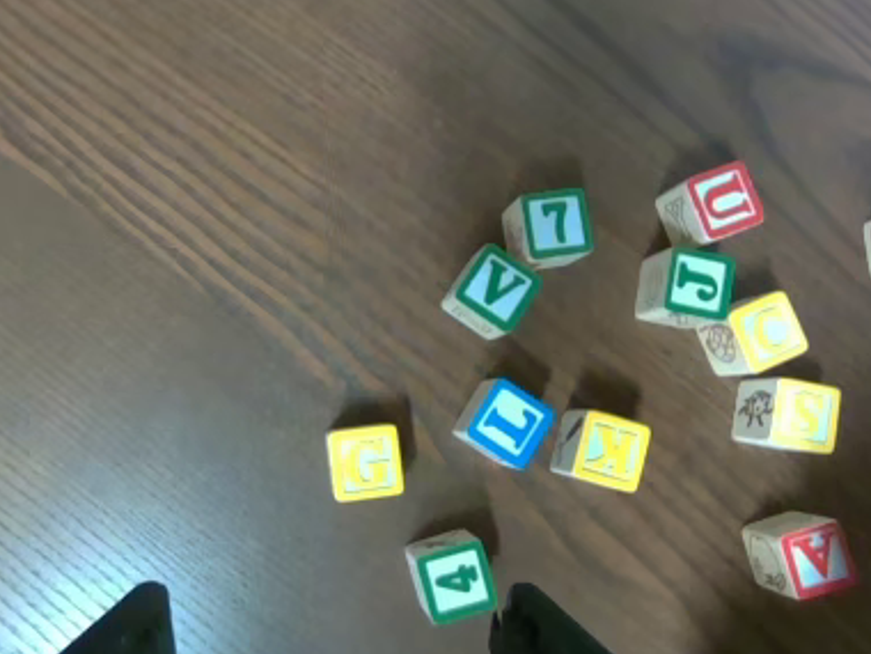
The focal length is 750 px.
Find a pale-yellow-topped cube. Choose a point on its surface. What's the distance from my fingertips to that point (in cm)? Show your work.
Where the fingertips would meet: at (320, 627), depth ≈ 9.5 cm
Pale-yellow-topped cube: at (365, 462), depth ≈ 32.1 cm
Forward = object depth - fingertip depth = 32.1 - 9.5 = 22.6 cm
Right of the fingertips ≈ 1.7 cm
Down from the fingertips ≈ 0.9 cm
Distance = sqrt(forward^2 + right^2 + down^2) = sqrt(22.6^2 + 1.7^2 + 0.9^2) = 22.7 cm
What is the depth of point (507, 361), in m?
0.357
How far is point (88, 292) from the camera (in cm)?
35.0
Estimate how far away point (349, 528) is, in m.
0.349
